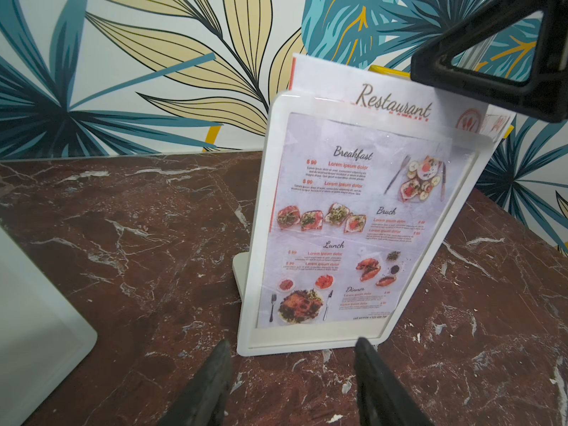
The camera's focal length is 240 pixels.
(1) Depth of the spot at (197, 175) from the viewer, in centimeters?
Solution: It's about 40.0 centimeters away.
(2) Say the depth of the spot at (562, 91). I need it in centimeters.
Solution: 10.2 centimeters.
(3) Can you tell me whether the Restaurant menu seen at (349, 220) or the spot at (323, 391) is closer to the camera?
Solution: Looks like the Restaurant menu seen at (349, 220).
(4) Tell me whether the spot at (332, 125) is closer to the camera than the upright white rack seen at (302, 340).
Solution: Yep.
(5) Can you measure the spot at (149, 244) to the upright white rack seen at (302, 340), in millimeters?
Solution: Roughly 207 millimeters.
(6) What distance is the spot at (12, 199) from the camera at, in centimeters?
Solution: About 29.4 centimeters from the camera.
